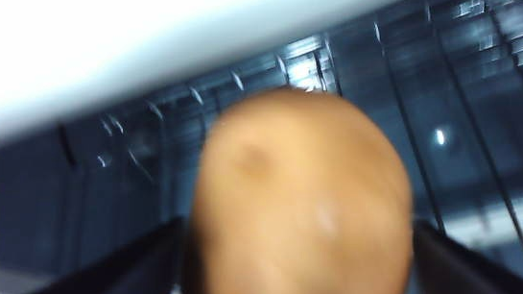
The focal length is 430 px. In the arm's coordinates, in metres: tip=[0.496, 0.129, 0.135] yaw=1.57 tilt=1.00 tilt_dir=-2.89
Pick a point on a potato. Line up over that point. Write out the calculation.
Potato: at (301, 235)
Going straight down, the gripper lands at: (303, 226)
Gap right in the picture ≈ 0.012 m
Gap up in the picture ≈ -0.017 m
Picture right, in the arm's axes = (cos(yaw), sin(yaw)) = (cos(1.57), sin(1.57)) = (0.001, 1.000)
Picture up, in the arm's axes = (-sin(yaw), cos(yaw)) = (-1.000, 0.001)
Move = gap right * picture right + gap up * picture up = 0.012 * (0.001, 1.000) + (-0.017) * (-1.000, 0.001) = (0.017, 0.012) m
New position = tip + move = (0.496, 0.129) + (0.017, 0.012) = (0.513, 0.141) m
Distance to move = sqrt(0.017^2 + 0.012^2) = 0.021 m
Lined up already (within 0.02 m)? 0.021 >= 0.02, so no
